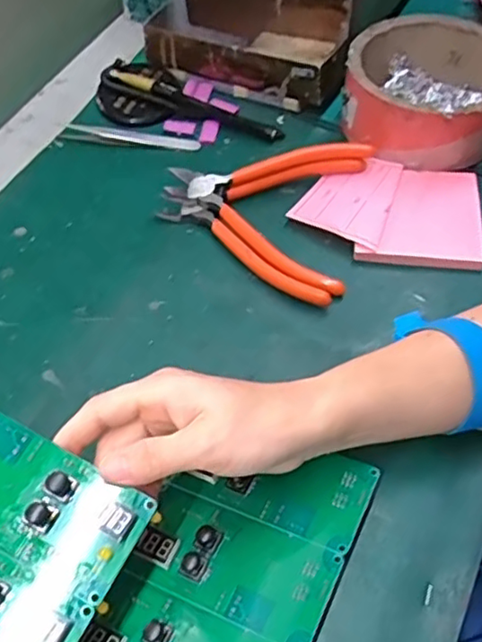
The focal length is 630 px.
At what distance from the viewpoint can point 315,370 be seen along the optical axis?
1.275 feet

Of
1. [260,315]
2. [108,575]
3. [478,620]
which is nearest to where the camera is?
[108,575]

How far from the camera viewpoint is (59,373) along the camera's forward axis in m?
0.384

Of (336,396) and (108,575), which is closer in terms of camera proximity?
(108,575)

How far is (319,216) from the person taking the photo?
44.3 centimetres

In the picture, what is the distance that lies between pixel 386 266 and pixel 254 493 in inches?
7.46

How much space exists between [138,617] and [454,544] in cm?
16.5

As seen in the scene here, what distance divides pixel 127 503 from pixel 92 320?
0.540 feet

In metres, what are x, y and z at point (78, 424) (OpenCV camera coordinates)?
(-0.074, 0.047, 0.282)

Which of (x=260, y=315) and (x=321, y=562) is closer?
(x=321, y=562)

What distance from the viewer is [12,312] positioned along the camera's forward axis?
0.413 metres

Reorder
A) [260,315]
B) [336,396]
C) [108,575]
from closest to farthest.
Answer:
1. [108,575]
2. [336,396]
3. [260,315]

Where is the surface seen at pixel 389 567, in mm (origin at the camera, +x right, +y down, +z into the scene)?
(75, 126, 307)

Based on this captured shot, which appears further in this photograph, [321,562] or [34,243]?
[34,243]

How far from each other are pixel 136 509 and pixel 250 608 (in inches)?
2.86

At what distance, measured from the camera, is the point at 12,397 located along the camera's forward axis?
373 millimetres

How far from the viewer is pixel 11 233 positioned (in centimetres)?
45.4

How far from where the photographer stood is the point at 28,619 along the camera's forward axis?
246 millimetres

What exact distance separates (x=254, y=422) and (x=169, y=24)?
41.2cm

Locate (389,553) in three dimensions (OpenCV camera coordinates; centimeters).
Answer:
(7.7, 12.0, 31.2)

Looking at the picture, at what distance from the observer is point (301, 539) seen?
11.78 inches

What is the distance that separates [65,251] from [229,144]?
15.6 cm

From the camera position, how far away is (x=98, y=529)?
0.868 ft
